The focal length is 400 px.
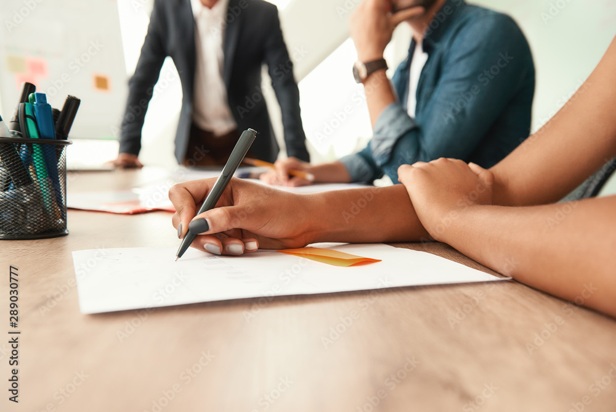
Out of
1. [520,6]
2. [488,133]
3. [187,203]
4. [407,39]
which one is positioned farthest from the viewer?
[407,39]

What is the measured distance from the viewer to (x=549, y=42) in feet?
6.84

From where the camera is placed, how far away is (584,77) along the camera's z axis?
72.7 inches

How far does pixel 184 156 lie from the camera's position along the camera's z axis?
6.77ft

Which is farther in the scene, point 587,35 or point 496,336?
point 587,35

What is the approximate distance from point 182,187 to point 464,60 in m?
0.87

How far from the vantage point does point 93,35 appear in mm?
3184

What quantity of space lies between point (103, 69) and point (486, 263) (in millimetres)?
3604

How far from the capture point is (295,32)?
13.1 feet

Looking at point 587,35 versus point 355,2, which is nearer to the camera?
point 587,35

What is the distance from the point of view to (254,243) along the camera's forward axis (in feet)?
1.38

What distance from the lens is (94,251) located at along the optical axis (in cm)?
41

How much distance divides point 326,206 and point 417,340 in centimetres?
27

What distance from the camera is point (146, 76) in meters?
1.76

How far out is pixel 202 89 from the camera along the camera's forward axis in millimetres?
2094

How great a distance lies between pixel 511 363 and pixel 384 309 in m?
0.09

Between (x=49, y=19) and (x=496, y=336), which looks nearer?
(x=496, y=336)

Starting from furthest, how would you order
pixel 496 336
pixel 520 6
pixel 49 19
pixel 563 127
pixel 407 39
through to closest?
pixel 407 39 → pixel 49 19 → pixel 520 6 → pixel 563 127 → pixel 496 336

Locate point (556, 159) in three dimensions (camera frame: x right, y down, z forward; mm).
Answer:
(348, -65, 554)

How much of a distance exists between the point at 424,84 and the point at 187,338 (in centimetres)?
110

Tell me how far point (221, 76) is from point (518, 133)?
1.49 meters

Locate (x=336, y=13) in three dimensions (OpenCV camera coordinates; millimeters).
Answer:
(283, -1935, 3992)

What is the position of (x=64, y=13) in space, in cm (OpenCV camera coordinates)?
(-188, -149, 307)
